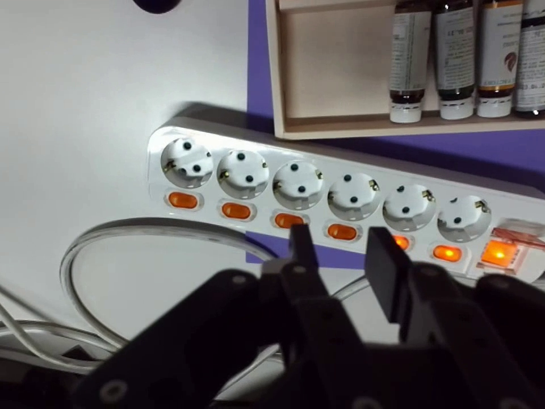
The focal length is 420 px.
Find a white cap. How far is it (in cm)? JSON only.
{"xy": [406, 112], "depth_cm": 29.8}
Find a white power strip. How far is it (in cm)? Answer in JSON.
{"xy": [247, 182], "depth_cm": 32.6}
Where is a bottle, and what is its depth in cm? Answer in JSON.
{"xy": [539, 26], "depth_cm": 28.0}
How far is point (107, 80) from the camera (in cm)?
32.4
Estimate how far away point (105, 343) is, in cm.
42.3
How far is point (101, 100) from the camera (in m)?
0.330
